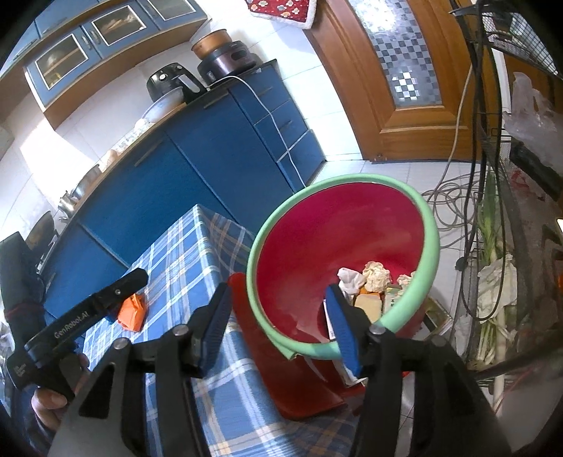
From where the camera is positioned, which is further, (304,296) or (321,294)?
(321,294)

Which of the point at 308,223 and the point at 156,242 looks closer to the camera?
the point at 308,223

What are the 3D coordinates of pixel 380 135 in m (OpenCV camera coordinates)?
(0.538, -0.517, 0.977)

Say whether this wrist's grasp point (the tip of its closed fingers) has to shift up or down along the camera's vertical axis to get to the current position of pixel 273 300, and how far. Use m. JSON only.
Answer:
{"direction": "down", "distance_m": 0.063}

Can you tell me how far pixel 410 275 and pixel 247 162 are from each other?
0.861m

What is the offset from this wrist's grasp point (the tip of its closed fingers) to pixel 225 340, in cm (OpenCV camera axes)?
(-5.5, 7.1, 6.3)

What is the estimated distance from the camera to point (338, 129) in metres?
1.170

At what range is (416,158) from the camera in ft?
3.124

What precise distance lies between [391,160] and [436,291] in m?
0.796

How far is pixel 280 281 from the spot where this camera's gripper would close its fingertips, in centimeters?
21.8

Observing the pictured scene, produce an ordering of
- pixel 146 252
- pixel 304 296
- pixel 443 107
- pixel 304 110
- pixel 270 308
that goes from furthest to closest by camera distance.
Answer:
pixel 304 110, pixel 443 107, pixel 146 252, pixel 304 296, pixel 270 308

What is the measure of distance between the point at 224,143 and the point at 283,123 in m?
0.410

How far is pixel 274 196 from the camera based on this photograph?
1149 mm

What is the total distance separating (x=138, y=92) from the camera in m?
0.899

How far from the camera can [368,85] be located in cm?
79.1

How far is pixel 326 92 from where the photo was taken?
3.306ft

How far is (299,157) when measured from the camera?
1.231 metres

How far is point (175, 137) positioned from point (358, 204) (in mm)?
740

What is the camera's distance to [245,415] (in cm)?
12.8

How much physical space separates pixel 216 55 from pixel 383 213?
3.705 ft

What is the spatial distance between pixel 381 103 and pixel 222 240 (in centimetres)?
96.5

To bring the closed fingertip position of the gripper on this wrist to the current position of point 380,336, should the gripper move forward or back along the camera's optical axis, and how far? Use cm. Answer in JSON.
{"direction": "back", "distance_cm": 5.9}

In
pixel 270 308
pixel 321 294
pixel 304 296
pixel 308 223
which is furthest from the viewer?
pixel 321 294

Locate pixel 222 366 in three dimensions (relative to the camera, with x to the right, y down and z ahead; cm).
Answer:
(-5.3, 12.7, 17.1)

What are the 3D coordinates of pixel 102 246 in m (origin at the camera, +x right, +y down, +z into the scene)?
(-0.627, 0.050, 0.580)

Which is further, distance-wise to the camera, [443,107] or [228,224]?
[443,107]

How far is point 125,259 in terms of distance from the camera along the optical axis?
2.127 ft
